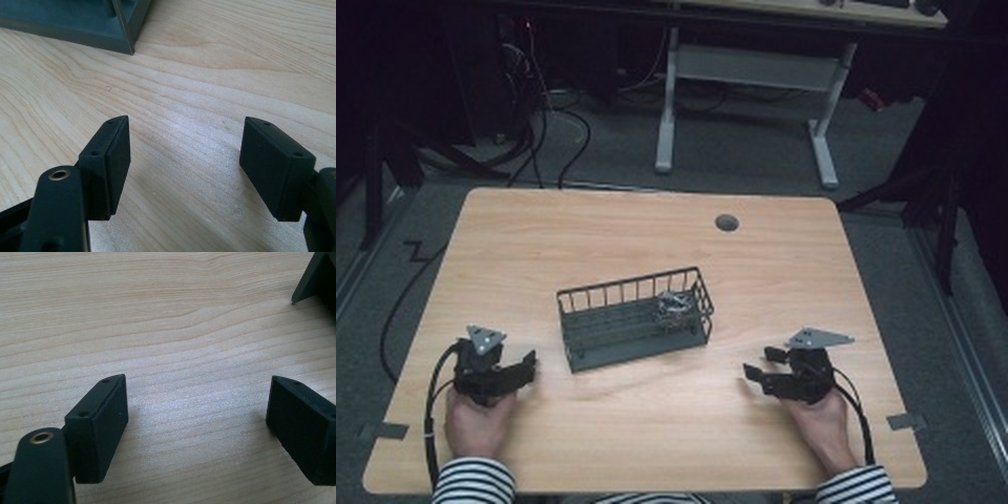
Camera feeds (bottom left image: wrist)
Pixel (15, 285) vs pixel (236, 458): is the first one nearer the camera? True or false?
False.

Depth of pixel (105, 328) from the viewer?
13.6 cm.

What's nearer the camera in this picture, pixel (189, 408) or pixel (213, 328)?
Pixel (189, 408).

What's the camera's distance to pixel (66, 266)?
16.5 cm.

